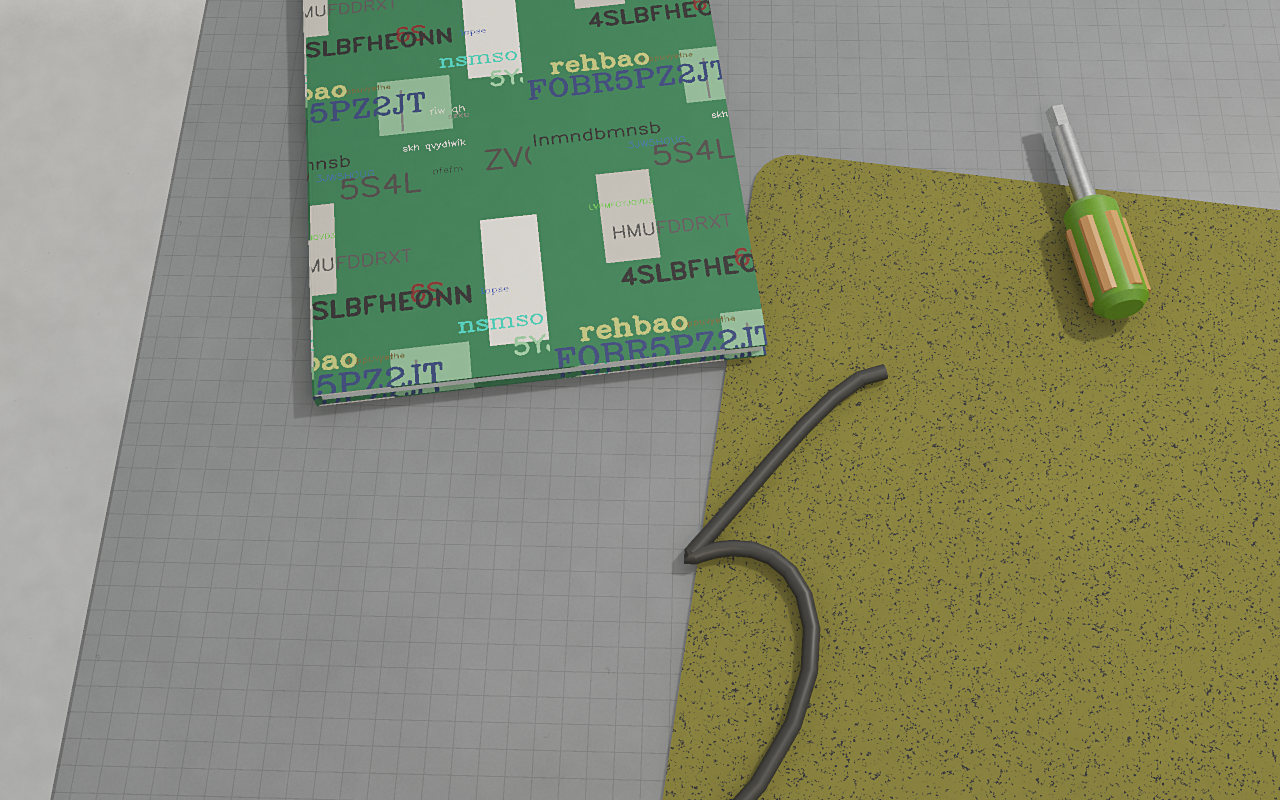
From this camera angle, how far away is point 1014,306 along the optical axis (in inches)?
23.12

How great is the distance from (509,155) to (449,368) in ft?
0.32

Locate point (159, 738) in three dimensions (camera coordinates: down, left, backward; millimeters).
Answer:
(116, 165, -524)

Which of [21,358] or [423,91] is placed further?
[21,358]

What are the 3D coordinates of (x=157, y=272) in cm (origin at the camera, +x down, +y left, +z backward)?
(-5.0, 19.1, -60.5)

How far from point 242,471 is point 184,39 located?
50.31 inches

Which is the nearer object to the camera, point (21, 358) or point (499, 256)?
point (499, 256)

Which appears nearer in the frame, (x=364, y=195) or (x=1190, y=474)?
(x=1190, y=474)

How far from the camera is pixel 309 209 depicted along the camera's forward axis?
1.982 feet

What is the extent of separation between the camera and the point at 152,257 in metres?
1.59

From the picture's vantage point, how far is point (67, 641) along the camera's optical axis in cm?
141.3

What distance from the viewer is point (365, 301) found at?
1.917 ft

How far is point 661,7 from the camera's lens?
64.2 cm

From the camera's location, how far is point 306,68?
2.081 feet

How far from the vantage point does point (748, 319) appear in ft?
1.89

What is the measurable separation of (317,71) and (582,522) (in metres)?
0.23

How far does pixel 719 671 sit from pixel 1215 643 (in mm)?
172
